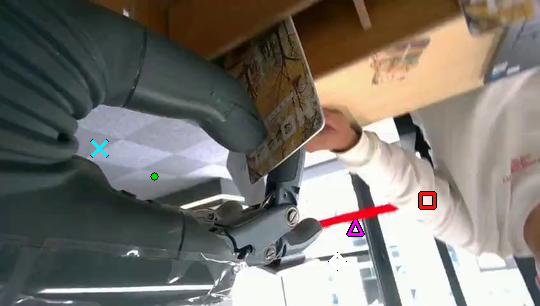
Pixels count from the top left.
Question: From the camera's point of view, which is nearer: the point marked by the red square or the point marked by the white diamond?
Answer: The point marked by the red square.

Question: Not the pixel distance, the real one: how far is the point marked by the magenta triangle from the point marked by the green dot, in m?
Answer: 2.59 m.

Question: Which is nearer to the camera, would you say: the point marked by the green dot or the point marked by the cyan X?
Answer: The point marked by the cyan X.

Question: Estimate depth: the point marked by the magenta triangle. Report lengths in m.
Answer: 3.60 m.

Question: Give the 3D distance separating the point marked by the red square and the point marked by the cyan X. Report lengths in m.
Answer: 2.38 m.

